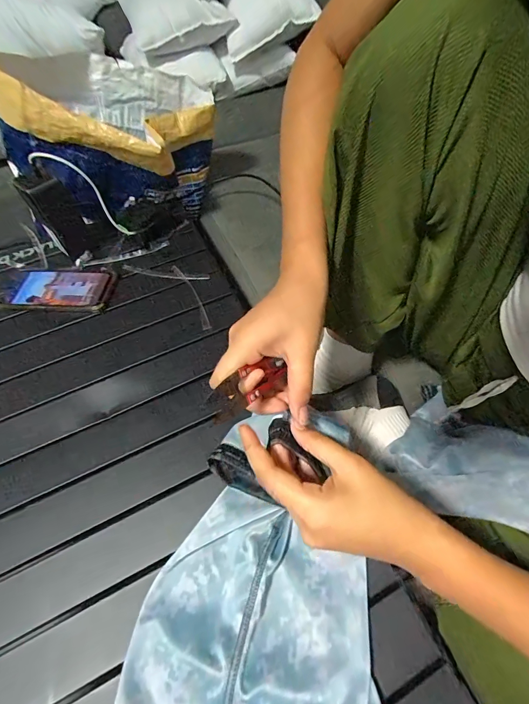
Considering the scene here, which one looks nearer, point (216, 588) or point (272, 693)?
point (272, 693)

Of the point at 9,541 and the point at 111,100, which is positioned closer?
the point at 9,541

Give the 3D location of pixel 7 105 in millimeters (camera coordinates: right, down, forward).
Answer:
(-366, -355, 508)

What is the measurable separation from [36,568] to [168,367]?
0.239 metres

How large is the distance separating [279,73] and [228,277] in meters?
0.826

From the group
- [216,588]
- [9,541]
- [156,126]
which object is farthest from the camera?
[156,126]

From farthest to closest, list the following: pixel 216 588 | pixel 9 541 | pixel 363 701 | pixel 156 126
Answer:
pixel 156 126, pixel 9 541, pixel 216 588, pixel 363 701

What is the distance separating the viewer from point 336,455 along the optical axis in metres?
0.243

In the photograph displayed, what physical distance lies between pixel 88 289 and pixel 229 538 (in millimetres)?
416

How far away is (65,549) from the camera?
0.359 metres

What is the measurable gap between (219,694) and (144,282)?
490mm

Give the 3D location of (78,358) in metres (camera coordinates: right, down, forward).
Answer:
(-0.248, 0.007, 0.481)

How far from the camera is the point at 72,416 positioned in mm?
441

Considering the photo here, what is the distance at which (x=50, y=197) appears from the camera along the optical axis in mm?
586

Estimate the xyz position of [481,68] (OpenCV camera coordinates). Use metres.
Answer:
(0.124, -0.162, 0.188)

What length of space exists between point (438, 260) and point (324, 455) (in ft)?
0.638

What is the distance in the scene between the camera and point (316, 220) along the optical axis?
0.287 m

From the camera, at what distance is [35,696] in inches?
11.87

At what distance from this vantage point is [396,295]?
13.58 inches

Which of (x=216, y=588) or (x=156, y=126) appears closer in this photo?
(x=216, y=588)

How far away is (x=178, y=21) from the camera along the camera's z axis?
3.300 feet

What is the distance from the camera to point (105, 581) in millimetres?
341

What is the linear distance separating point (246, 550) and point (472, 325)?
1.058ft
